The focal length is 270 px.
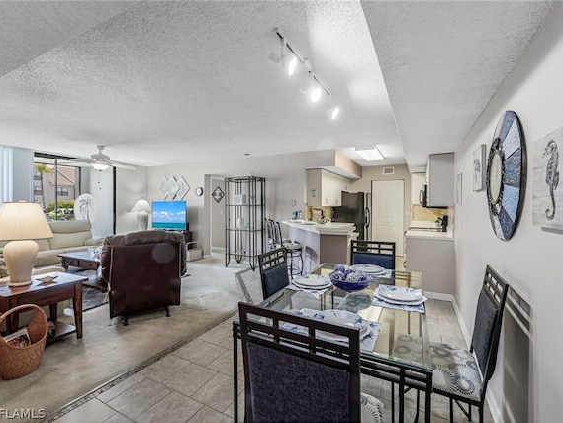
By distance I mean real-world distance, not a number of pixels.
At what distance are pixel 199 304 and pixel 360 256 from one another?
89.2 inches

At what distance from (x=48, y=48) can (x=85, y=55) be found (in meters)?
0.71

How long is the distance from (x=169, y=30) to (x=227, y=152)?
405 cm

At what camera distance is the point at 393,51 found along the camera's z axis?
1.33 m

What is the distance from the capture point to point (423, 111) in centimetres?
219

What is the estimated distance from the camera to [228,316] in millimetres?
3288

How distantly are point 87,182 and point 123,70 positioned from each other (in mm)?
6573

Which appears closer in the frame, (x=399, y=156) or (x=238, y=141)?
(x=238, y=141)

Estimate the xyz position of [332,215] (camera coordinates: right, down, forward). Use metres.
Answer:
(1.42, 0.11, 7.22)

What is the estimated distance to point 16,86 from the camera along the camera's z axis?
2.69m

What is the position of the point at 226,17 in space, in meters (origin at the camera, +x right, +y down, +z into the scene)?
(-0.32, -1.15, 1.61)

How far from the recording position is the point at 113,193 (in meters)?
7.43

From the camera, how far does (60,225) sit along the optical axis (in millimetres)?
5917

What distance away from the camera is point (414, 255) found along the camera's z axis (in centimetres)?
388

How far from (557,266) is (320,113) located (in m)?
2.74

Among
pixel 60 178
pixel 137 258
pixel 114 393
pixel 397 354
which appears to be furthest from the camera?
pixel 60 178

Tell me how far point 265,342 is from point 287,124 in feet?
10.5

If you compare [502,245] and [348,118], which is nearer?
[502,245]

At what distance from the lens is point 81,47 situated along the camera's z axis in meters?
1.99

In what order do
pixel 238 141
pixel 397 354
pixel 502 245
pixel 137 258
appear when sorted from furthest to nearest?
pixel 238 141
pixel 137 258
pixel 502 245
pixel 397 354

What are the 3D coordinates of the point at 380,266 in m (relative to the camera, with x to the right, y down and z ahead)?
(1.04, 0.58, 2.74)

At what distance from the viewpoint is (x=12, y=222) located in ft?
7.85

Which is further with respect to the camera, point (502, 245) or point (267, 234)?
point (267, 234)
